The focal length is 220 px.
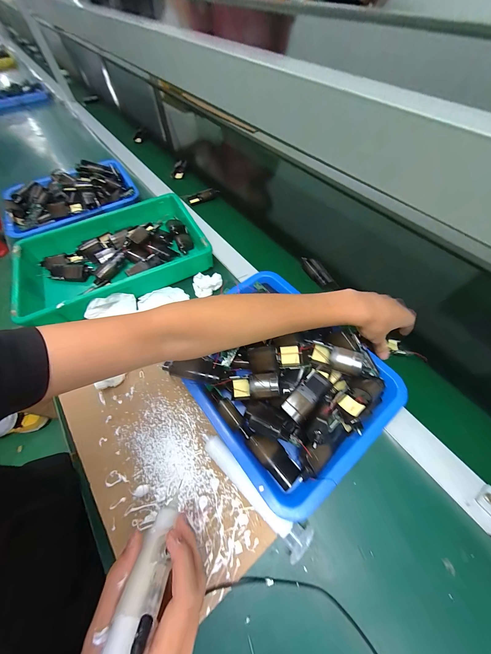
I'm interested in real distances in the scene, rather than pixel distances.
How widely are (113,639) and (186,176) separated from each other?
3.224ft

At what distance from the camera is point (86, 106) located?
138.6 cm

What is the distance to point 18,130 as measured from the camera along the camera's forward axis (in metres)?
1.209

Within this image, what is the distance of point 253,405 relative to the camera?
33.4cm

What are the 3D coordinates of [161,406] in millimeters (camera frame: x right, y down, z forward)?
(-136, 129, 361)

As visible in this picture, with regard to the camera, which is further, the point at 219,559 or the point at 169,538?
the point at 219,559

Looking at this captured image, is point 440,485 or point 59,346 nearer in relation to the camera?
point 59,346

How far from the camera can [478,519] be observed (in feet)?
0.928

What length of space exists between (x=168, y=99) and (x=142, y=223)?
4.203 ft

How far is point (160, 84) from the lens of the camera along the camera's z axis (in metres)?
1.234

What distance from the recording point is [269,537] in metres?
0.280

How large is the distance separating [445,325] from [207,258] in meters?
0.796

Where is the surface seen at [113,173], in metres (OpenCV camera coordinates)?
(-0.412, -0.479, 0.697)

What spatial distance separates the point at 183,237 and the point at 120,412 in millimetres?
403

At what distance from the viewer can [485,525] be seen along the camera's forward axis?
0.280m

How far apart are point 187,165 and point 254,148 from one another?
64.0 centimetres

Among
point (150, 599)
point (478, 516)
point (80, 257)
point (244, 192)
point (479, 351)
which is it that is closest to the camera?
point (150, 599)

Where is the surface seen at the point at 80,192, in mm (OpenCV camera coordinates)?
(-458, -373, 619)

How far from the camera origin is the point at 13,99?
47.50 inches

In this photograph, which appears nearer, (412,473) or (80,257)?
(412,473)

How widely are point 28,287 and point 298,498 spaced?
656 millimetres

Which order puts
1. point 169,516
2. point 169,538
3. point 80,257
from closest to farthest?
point 169,538, point 169,516, point 80,257

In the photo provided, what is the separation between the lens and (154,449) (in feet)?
1.087
